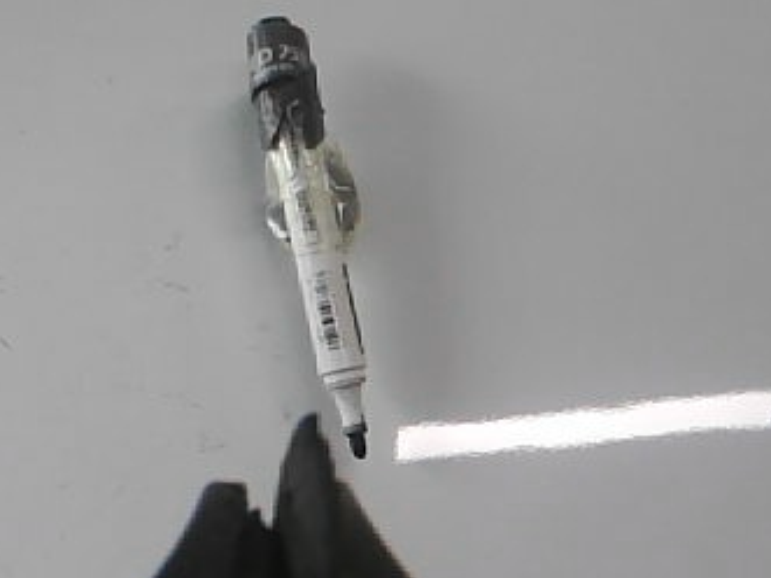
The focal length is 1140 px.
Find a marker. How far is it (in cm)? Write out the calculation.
Position in the image: (313, 213)
Endpoints: (288, 20), (338, 410)
Size in pixels = √((338 - 288)² + (410 - 20)²) = 393 px
Actual size ≈ 11.8 cm
Depth = focal length × actual size / size in pixels = 1140 × 11.8 / 393 = 34.2 cm
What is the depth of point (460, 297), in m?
0.362
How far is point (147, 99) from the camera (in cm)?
38.0
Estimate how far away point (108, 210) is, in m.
0.372
